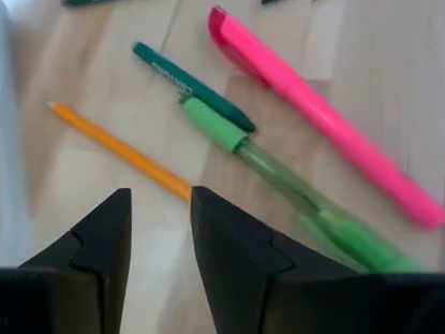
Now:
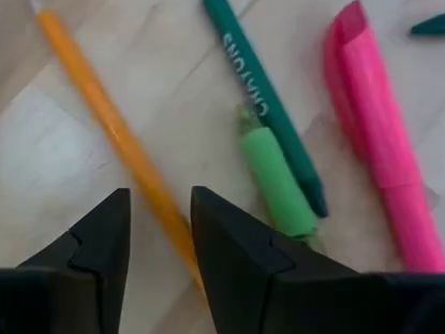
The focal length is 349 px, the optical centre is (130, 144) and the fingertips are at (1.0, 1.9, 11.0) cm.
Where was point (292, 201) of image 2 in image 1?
[225, 130]
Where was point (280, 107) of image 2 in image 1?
[200, 84]
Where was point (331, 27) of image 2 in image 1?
[209, 26]
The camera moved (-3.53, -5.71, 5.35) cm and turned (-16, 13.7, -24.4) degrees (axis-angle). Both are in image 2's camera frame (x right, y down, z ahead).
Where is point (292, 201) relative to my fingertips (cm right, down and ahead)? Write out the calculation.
Same point in image 1: (225, 130)
Lens distortion: small
Corrected for the turn = (225, 130) rotated by (16, -13.7, 24.4) degrees = (161, 58)
Disparity in y = 58 - 201 = -143 px
Pixels from centre = 58 - 144 = -86 px
Depth = (focal length · move down - pixels from centre · move ahead) / disparity = (349 · (-5.71) - (-86) · 5.35) / (-143) = (-1992.79 - (-460.1)) / (-143) = -1532.69 / (-143) = 10.7 cm
Right of the camera = (x - centre x) · depth / focal length = (292 - 130) · 10.7 / 349 = 5.0 cm
Down from the camera = (y - centre y) · depth / focal length = (201 - 144) · 10.7 / 349 = 1.7 cm
Offset = (right, down, depth) - fingertips = (5.0, 1.7, 10.7) - (1.0, 1.9, 11.0) = (4.0, -0.2, -0.3) cm
Between the fingers? maybe
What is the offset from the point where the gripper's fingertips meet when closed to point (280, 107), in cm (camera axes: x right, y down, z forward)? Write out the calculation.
Same point in image 1: (200, 84)
Lens distortion: small
Corrected for the turn = (200, 84) rotated by (16, -13.7, 24.4) degrees = (161, 1)
Disparity in x = 161 - 280 = -119 px
Pixels from centre = 161 - 130 = 31 px
Depth = (focal length · move right - pixels from centre · move ahead) / disparity = (349 · (-3.53) - 31 · 5.35) / (-119) = (-1231.97 - 165.85) / (-119) = -1397.82 / (-119) = 11.7 cm
Right of the camera = (x - centre x) · depth / focal length = (280 - 130) · 11.7 / 349 = 5.0 cm
Down from the camera = (y - centre y) · depth / focal length = (107 - 144) · 11.7 / 349 = -1.2 cm
Offset = (right, down, depth) - fingertips = (5.0, -1.2, 11.7) - (1.0, 1.9, 11.0) = (4.0, -3.1, 0.7) cm
Between the fingers? no
